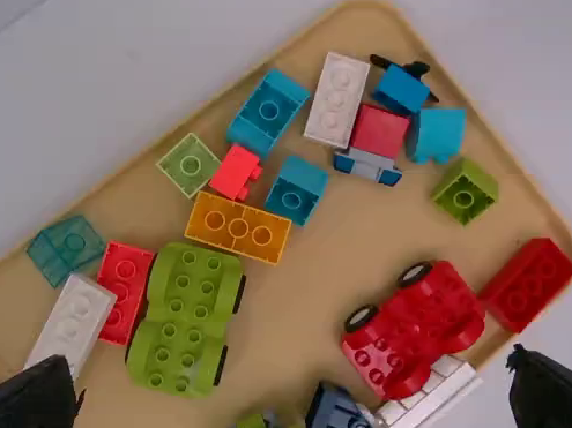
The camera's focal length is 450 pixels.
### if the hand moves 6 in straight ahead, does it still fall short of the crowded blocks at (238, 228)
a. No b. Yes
b. Yes

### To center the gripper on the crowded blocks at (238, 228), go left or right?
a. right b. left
b. left

